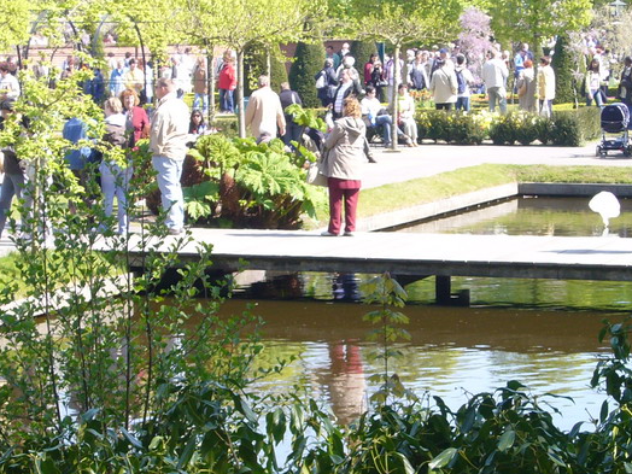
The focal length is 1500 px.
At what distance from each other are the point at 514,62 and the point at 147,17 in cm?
1504

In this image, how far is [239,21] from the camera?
97.3ft

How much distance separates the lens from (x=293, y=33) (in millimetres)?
31574

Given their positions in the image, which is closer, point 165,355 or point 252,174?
point 165,355

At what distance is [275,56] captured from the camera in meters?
38.0

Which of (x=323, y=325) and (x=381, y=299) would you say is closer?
(x=381, y=299)

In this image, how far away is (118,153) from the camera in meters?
12.8

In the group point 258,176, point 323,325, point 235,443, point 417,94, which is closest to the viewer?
point 235,443

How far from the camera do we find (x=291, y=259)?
15.2 metres

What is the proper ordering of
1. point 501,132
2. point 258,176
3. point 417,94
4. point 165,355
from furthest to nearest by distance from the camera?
1. point 417,94
2. point 501,132
3. point 258,176
4. point 165,355

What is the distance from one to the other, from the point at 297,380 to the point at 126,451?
6.26 metres

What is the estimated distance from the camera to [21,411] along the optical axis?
6233 millimetres

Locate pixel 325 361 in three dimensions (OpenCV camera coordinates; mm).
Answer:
(75, 1031, 12420)

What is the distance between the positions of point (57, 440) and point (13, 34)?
94.9 feet

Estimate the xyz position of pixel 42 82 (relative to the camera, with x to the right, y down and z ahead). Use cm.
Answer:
(-262, -148, 1455)

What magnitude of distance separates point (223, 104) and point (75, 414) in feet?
105

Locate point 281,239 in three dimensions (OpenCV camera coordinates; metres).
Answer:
(-0.38, 0.03, 16.81)

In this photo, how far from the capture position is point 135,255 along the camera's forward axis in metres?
14.4

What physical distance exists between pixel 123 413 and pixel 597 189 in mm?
18678

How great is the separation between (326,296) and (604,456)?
10656 mm

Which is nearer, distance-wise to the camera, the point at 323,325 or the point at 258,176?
the point at 323,325

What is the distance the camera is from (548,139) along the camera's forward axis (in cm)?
3055

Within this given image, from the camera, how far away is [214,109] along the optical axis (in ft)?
118
